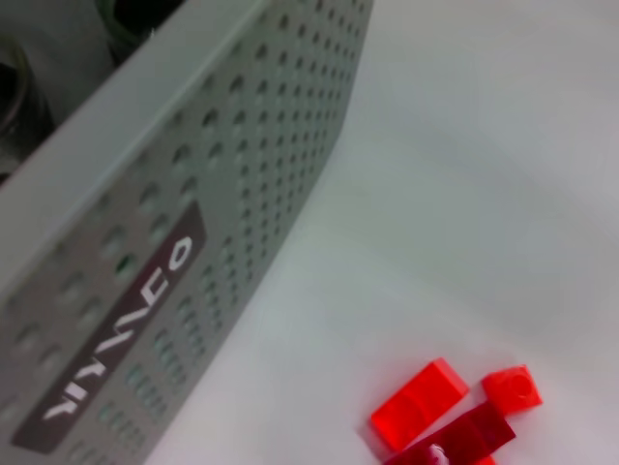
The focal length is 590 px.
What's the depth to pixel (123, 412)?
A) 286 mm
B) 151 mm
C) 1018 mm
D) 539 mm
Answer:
B) 151 mm
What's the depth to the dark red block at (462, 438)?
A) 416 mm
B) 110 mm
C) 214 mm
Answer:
C) 214 mm
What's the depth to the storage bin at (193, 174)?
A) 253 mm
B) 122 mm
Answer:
B) 122 mm
